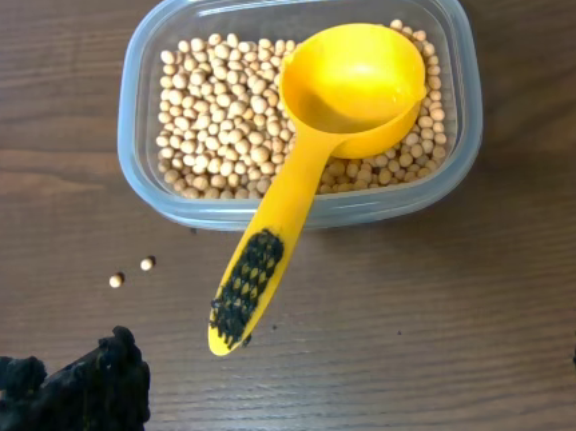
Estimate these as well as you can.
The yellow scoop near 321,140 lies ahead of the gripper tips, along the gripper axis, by 10.6 cm.
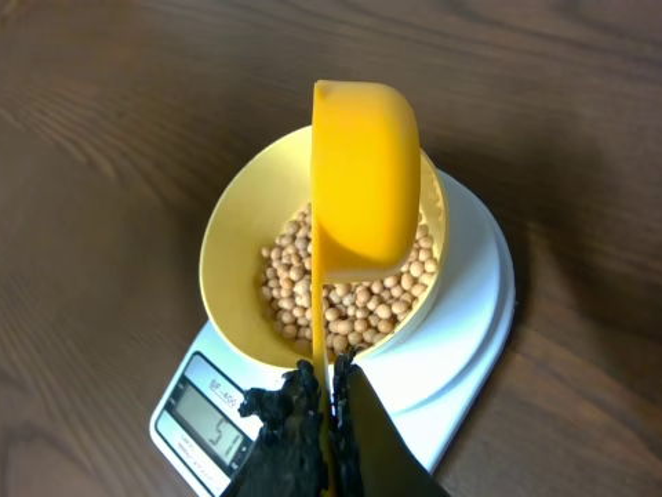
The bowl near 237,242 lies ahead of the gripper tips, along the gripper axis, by 14.2 cm.
